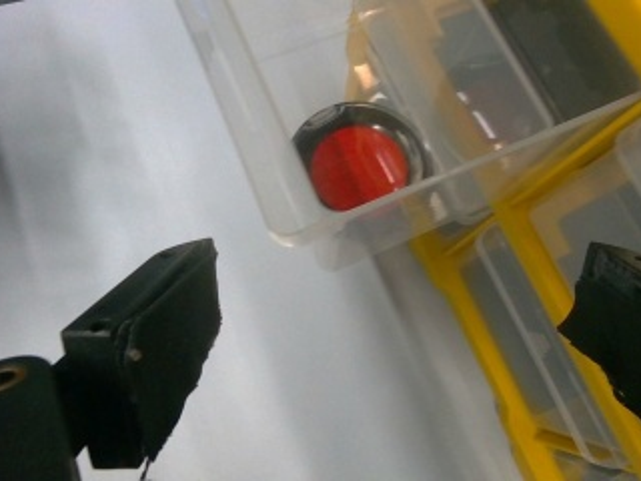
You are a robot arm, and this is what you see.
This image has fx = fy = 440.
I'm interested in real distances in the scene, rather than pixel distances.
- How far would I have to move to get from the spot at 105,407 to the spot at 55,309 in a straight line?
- 25.8 centimetres
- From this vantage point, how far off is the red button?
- 18.8 centimetres
